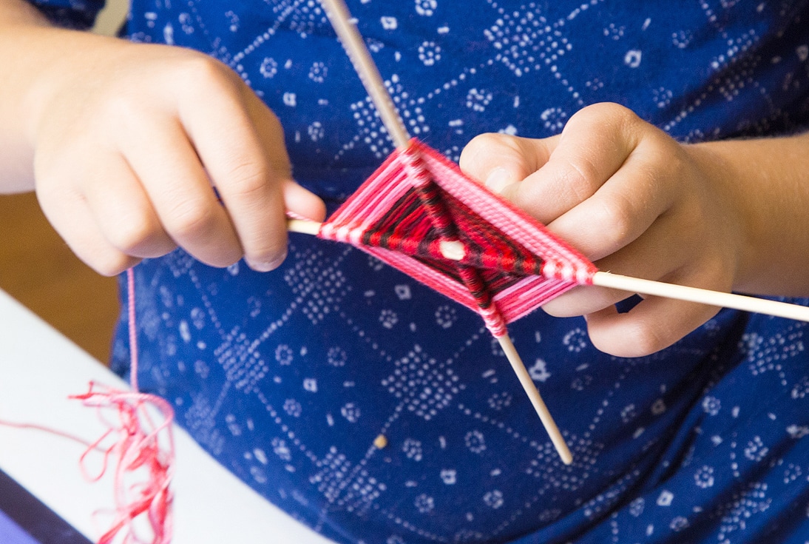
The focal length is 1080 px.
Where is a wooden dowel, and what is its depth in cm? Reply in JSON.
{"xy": [535, 399], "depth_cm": 34.5}
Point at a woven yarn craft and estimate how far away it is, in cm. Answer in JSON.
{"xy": [466, 218], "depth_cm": 32.4}
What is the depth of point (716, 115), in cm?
39.7
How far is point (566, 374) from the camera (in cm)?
41.4
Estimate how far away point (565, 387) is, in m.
0.417
